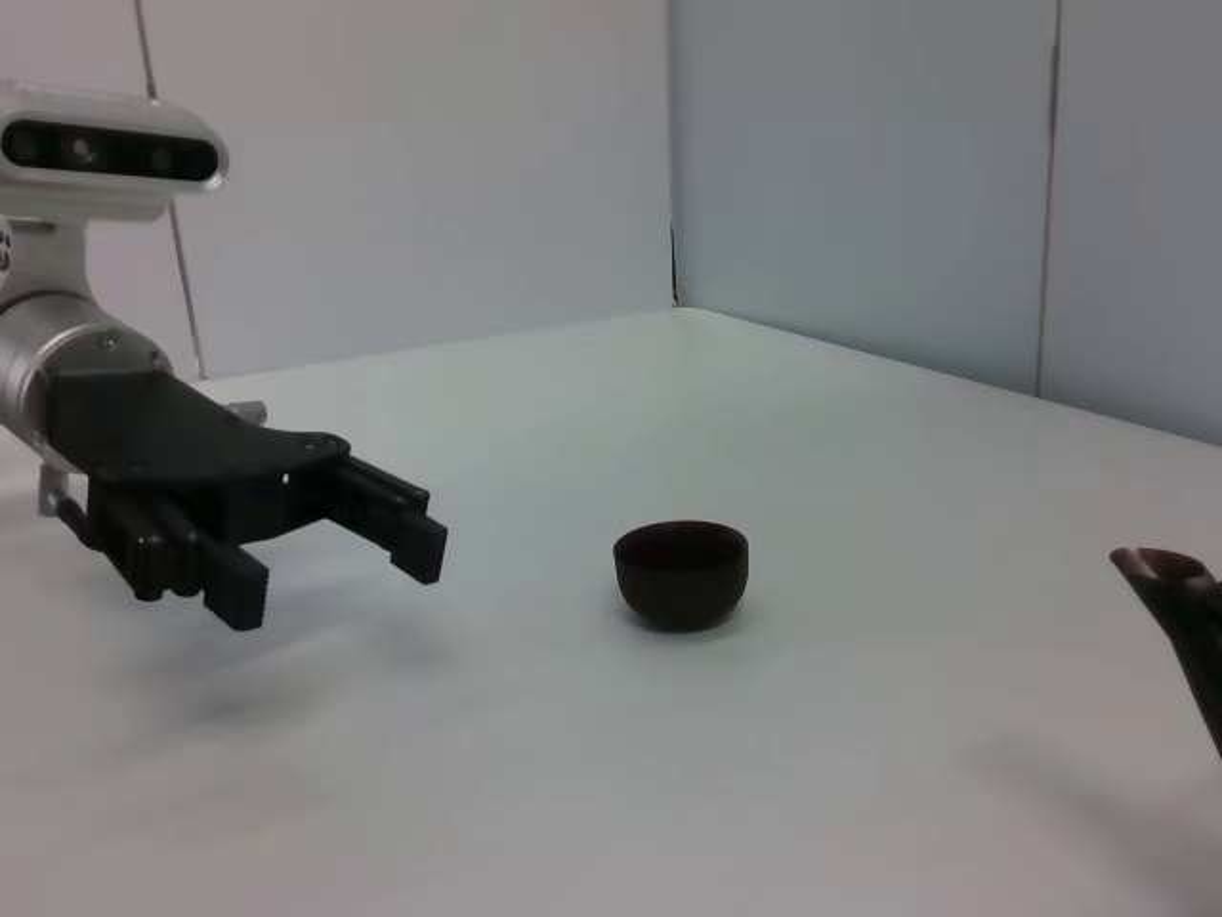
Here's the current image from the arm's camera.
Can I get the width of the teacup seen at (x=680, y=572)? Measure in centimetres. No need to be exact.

approximately 5 cm

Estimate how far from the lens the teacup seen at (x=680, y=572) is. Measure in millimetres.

approximately 414 mm

